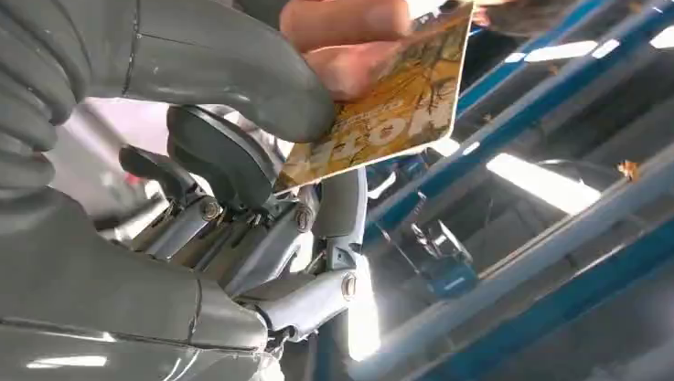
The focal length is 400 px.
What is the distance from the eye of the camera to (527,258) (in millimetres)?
2295

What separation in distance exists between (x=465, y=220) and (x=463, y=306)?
5.309 feet

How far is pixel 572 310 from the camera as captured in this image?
2103 mm

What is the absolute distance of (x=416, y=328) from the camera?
2496 mm

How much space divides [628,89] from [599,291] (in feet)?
8.320

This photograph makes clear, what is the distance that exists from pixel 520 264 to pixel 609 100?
2426 millimetres

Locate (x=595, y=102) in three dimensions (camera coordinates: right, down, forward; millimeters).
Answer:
(2495, -848, 3857)

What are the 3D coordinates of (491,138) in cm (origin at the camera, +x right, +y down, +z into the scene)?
(172.5, -58.3, 446.6)

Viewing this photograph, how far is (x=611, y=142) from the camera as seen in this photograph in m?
3.332

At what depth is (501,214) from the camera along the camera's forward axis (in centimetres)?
382.0

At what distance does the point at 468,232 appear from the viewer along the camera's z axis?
3804 millimetres

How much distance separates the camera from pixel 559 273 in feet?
7.779

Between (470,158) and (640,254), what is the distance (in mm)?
2663

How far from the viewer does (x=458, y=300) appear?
2404 millimetres

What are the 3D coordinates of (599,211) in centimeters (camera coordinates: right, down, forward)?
(144.3, 11.6, 219.3)

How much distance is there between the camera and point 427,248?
2.324 meters
